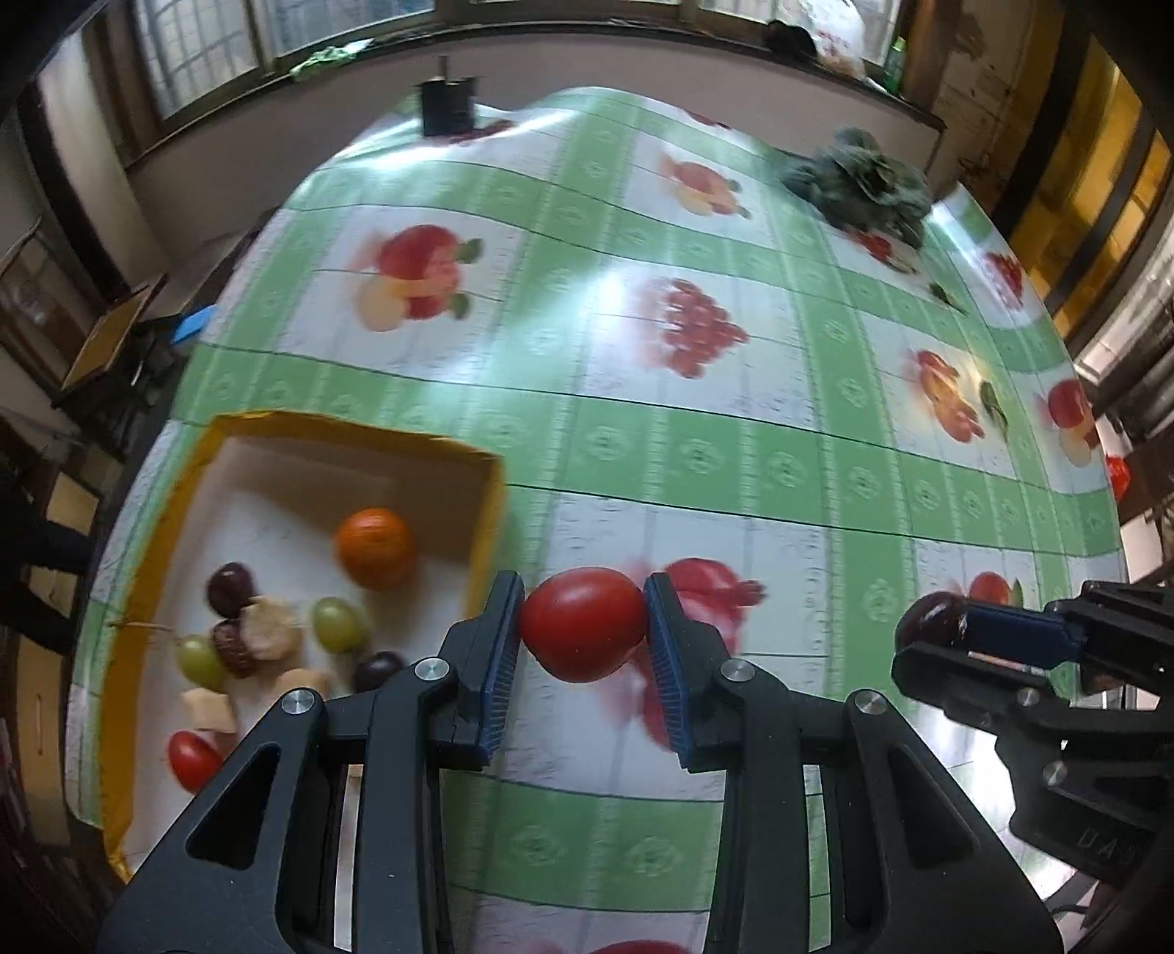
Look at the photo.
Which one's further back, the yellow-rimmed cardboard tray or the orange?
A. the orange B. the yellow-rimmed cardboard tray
B
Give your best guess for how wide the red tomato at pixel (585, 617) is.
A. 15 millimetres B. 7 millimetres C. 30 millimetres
C
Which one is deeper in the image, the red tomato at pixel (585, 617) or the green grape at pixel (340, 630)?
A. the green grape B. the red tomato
A
